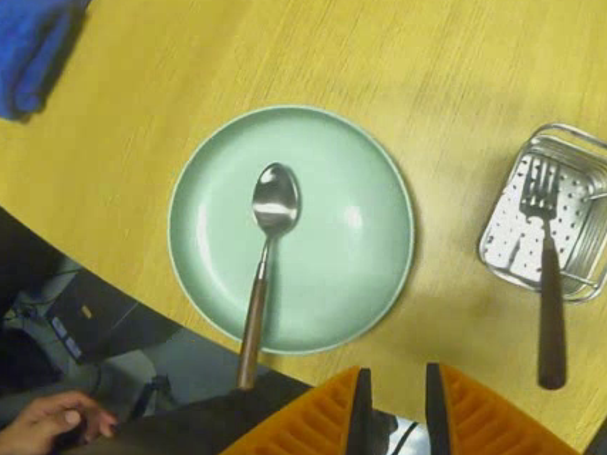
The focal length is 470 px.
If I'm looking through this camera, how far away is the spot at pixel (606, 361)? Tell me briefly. Approximately 0.289 m.
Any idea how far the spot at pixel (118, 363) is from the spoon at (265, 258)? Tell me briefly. Around 1.199 m, point to point.
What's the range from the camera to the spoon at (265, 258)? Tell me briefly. Close to 0.359 m.
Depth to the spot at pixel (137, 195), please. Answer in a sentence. The depth is 0.434 m.
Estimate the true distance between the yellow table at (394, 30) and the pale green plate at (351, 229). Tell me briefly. Estimated: 0.197 m.
